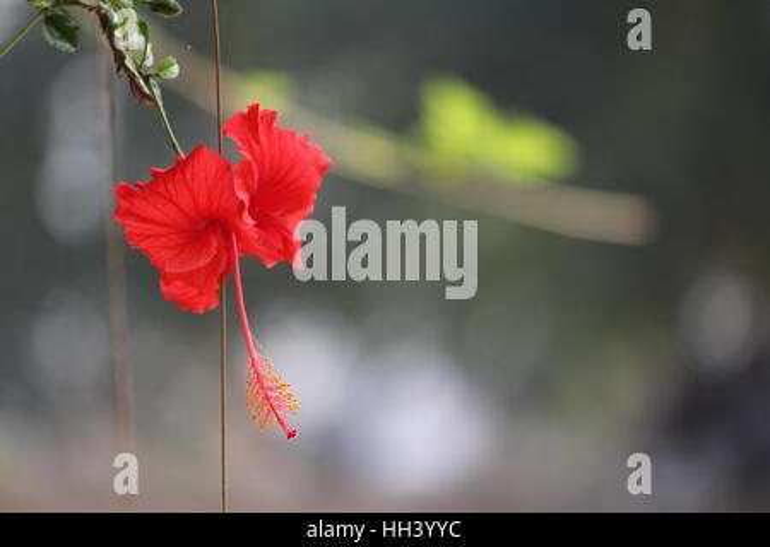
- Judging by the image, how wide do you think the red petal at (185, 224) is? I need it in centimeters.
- Approx. 5.0 cm
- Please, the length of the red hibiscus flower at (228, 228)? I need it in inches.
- Approx. 5.1 in
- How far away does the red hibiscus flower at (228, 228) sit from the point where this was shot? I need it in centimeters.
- Approx. 58.5 cm
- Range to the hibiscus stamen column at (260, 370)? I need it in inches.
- Approx. 23.4 in
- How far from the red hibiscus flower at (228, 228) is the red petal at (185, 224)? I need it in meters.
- Approx. 0.018 m
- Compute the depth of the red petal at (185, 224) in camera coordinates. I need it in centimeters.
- Approx. 58.0 cm
